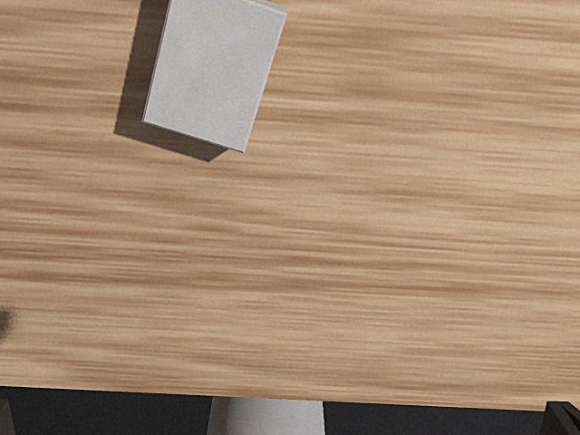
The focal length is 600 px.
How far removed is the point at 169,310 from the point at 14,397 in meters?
1.35

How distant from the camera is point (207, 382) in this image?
37.3cm

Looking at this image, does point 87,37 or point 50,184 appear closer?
point 87,37

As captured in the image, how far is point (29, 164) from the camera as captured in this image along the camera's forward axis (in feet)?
1.03

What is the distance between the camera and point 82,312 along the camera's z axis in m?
0.35

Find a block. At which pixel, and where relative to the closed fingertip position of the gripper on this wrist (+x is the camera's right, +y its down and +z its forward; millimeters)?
(213, 68), offset (-33, -97, 179)

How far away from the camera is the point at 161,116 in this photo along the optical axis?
0.902 ft

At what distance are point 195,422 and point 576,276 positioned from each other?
1.35 metres

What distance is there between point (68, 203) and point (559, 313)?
0.29 metres

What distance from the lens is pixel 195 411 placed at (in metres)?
1.51

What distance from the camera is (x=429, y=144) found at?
0.31 meters

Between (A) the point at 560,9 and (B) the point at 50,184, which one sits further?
(B) the point at 50,184

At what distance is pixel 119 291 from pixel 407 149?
0.18m

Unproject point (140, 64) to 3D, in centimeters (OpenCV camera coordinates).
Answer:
(-7.3, -7.4, 29.2)

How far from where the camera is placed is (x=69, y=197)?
32.1 centimetres

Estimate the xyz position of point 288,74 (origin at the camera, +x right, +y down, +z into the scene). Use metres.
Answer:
(-0.001, -0.070, 0.294)

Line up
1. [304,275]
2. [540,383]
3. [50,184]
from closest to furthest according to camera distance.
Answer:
[50,184], [304,275], [540,383]

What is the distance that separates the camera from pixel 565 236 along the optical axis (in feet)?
1.09
